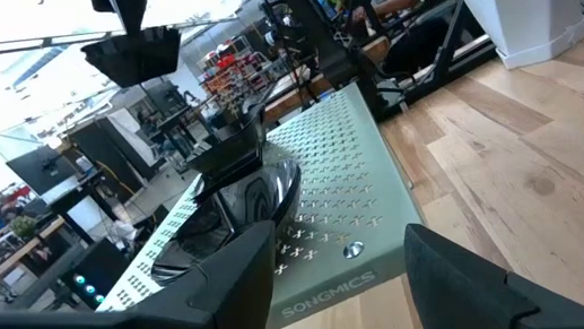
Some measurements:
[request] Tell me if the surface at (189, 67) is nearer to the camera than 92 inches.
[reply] no
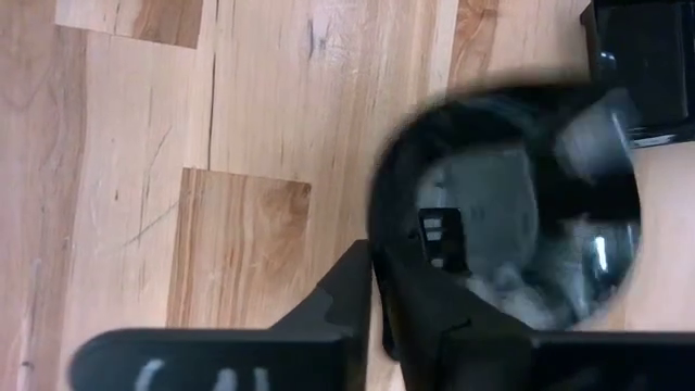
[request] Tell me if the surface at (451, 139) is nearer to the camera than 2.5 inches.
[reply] no
